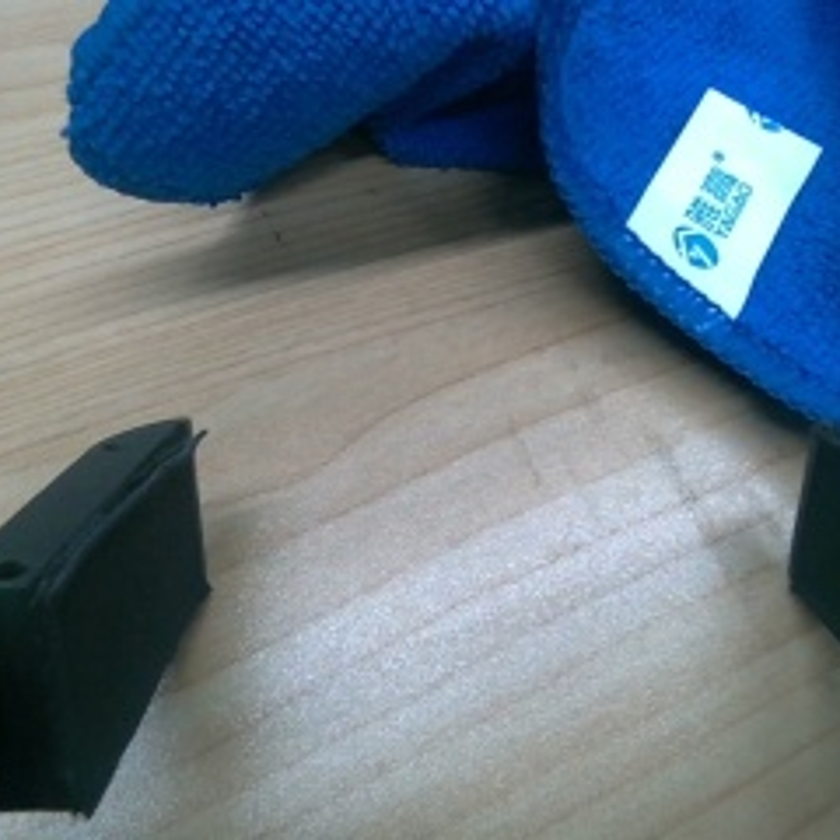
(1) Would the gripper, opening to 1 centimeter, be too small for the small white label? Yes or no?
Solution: Yes.
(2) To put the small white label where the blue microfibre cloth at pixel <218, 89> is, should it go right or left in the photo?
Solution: Left.
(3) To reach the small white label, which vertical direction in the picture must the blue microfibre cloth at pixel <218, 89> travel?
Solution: Down.
